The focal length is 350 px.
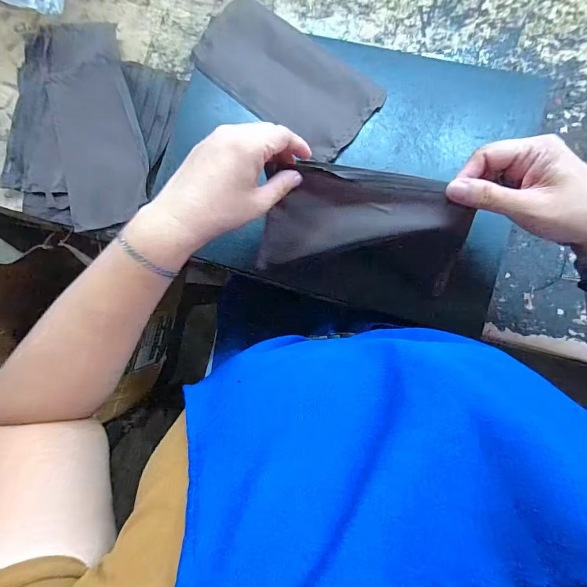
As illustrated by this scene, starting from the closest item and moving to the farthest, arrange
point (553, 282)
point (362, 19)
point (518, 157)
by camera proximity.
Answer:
point (518, 157), point (553, 282), point (362, 19)

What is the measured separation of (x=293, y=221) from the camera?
0.34 meters

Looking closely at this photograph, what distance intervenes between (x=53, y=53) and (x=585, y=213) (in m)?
0.64

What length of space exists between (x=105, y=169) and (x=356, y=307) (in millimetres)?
361

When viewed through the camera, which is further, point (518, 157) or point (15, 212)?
point (15, 212)

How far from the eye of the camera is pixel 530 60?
0.41 m

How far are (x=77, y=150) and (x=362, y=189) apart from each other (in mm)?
383

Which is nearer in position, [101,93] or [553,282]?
[553,282]

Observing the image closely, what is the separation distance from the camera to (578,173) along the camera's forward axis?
0.808ft

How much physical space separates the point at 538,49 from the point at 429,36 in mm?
125

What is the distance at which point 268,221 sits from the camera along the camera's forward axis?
0.34m

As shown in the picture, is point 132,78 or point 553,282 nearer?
point 553,282

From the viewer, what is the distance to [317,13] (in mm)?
441

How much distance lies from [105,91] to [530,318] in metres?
0.59

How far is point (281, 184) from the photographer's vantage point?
296 mm

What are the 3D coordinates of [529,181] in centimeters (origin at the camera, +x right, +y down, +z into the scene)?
(17.5, -8.4, 25.9)

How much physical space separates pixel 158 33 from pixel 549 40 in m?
0.49

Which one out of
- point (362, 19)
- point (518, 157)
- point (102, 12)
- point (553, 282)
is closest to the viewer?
point (518, 157)

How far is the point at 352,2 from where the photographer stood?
1.427 feet

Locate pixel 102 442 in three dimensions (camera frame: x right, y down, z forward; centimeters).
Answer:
(-15.7, 12.2, 28.4)

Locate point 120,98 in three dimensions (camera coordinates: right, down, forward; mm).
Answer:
(-227, -257, 444)

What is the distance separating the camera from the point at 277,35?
0.41 metres

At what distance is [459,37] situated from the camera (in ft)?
1.37
